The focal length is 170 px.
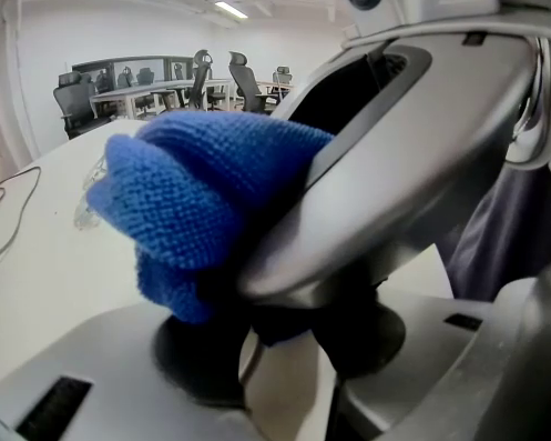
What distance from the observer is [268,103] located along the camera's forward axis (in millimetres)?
1820

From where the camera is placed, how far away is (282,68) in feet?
9.941

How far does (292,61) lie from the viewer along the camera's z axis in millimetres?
3036

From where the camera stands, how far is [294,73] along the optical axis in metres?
3.208

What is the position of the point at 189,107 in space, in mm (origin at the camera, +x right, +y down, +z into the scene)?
(-946, -1188, 1418)

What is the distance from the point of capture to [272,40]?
8.938 feet

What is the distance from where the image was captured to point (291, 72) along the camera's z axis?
320.1 cm

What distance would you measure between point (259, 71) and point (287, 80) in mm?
805

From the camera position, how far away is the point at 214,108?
9.885ft

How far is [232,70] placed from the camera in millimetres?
1389

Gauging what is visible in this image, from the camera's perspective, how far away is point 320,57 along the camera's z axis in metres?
2.908

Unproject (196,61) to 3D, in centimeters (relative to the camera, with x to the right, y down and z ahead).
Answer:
(-82.0, -157.6, 113.8)

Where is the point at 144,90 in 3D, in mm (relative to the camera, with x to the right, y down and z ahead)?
(-1450, -1352, 1195)
